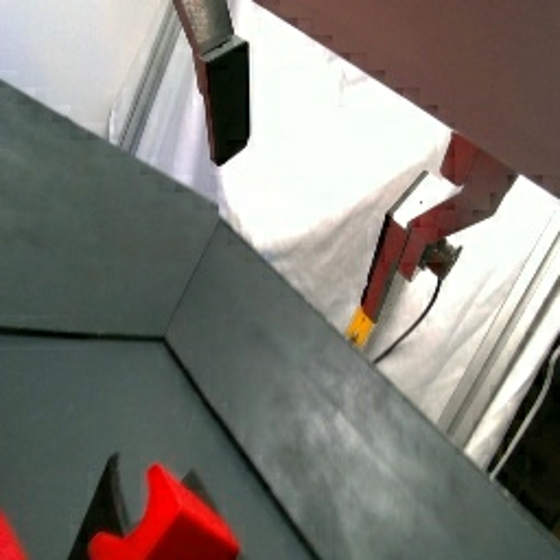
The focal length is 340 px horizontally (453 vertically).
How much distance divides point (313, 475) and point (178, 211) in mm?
375

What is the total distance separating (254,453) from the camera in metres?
0.43

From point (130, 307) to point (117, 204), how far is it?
109 mm

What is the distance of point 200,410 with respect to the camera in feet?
1.50

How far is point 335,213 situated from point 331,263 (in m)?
0.07

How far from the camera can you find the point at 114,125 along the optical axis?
3.160 ft

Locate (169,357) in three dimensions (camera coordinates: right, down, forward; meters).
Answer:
(-0.154, 0.084, 0.509)

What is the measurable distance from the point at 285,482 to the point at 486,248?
15.84 inches

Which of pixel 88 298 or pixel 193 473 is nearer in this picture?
pixel 193 473

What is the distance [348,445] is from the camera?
435 millimetres

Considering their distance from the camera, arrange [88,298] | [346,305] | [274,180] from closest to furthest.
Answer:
[88,298] < [346,305] < [274,180]

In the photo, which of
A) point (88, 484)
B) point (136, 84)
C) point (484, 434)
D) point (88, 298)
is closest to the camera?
point (88, 484)

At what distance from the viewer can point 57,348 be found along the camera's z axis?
38.3 centimetres

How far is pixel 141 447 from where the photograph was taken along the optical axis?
0.35m

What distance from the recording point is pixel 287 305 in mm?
554

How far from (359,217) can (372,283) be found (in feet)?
1.69

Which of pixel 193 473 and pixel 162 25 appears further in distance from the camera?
pixel 162 25

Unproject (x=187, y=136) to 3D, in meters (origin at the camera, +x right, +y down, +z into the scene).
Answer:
(-0.223, -0.282, 0.882)

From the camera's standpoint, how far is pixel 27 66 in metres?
0.78

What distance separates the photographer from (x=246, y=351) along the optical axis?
20.02 inches

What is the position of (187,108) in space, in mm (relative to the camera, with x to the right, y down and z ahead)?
(-225, -341, 890)

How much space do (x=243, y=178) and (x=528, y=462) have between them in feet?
8.65

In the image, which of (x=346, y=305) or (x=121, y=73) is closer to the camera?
(x=346, y=305)
